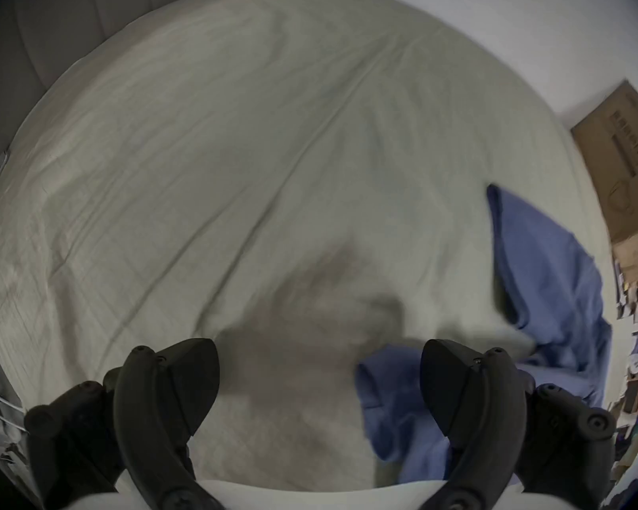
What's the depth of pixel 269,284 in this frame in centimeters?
Roughly 11.5 cm
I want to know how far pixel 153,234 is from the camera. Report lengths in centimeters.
Roughly 10.8 cm
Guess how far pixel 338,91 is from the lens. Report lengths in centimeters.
Roughly 16.1 cm
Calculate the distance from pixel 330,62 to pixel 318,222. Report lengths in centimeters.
Roughly 18.5 cm
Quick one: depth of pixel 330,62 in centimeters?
Roughly 17.4 cm
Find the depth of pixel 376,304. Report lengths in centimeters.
Roughly 12.2 cm
